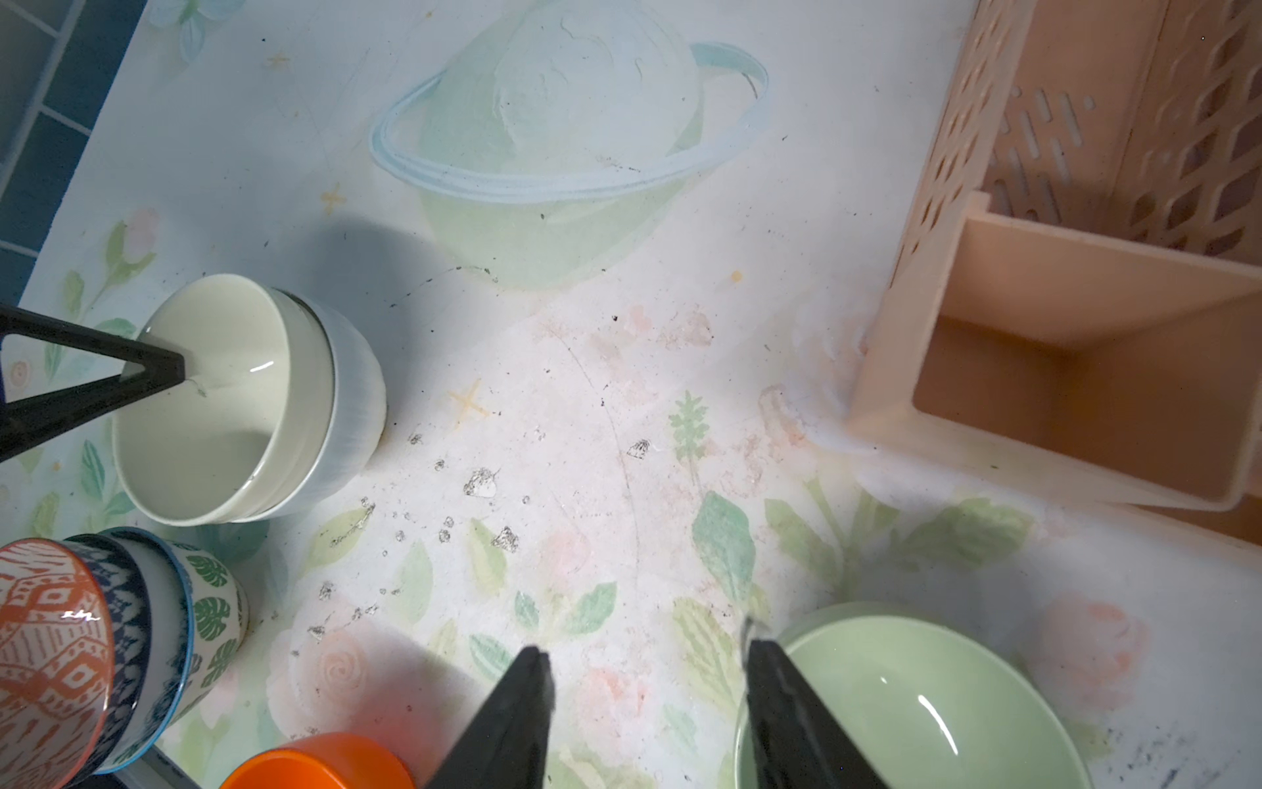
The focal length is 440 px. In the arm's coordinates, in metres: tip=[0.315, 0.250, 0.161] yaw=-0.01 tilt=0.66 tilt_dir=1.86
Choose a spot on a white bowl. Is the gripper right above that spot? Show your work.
White bowl: at (357, 423)
Spot straight below the gripper: (699, 555)
Offset right in the image ≈ -0.180 m
Offset up in the image ≈ 0.065 m
Image right, in the arm's axes = (cos(yaw), sin(yaw)) = (cos(-0.01), sin(-0.01)) = (1.000, -0.010)
Image up, in the arm's axes = (-sin(yaw), cos(yaw)) = (0.010, 1.000)
Move = offset right · image right + offset up · image up = -0.180 · (1.000, -0.010) + 0.065 · (0.010, 1.000) = (-0.179, 0.067) m
New position = tip + move = (0.315, 0.250) + (-0.179, 0.067) = (0.136, 0.317) m
Length of the move = √((-0.179)² + 0.067²) = 0.191 m
Lined up (within 0.02 m)? 0.191 ≥ 0.02, so no
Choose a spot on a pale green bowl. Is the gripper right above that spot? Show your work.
Pale green bowl: at (904, 680)
Spot straight below the gripper: (699, 555)
Offset right in the image ≈ 0.097 m
Offset up in the image ≈ -0.051 m
Image right, in the arm's axes = (cos(yaw), sin(yaw)) = (cos(-0.01), sin(-0.01)) = (1.000, -0.010)
Image up, in the arm's axes = (-sin(yaw), cos(yaw)) = (0.010, 1.000)
Move = offset right · image right + offset up · image up = 0.097 · (1.000, -0.010) + (-0.051) · (0.010, 1.000) = (0.096, -0.052) m
New position = tip + move = (0.315, 0.250) + (0.096, -0.052) = (0.411, 0.198) m
Length of the move = √(0.096² + (-0.052)²) = 0.109 m
Lined up (within 0.02 m)? 0.109 ≥ 0.02, so no
